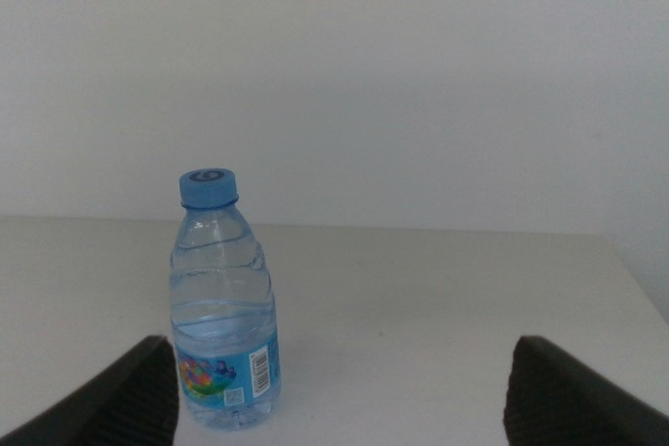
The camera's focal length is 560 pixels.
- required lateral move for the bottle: left
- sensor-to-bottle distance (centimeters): 32
